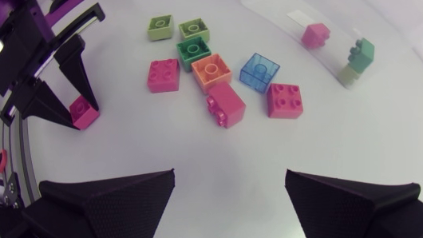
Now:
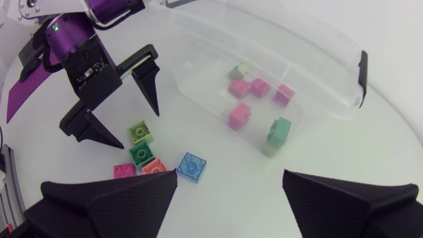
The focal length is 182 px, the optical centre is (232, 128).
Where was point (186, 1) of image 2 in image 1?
out of view
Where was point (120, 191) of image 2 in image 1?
on the gripper
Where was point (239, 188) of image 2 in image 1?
[312, 112]
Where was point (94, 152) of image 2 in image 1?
[128, 53]
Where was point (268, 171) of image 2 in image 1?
[343, 101]
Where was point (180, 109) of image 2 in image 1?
[244, 19]
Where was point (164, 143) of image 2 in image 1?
[222, 46]
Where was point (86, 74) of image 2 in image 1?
out of view
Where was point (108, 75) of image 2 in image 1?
out of view
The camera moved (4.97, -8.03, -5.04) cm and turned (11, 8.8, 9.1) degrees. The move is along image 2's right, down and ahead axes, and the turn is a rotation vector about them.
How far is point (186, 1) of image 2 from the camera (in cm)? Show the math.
Match in image 1: out of view, so can't triangulate
Depth by eye ≈ 23.6 cm
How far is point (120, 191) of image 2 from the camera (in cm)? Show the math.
Match in image 1: it moves with the camera, so can't triangulate
Depth by eye ≈ 4.8 cm
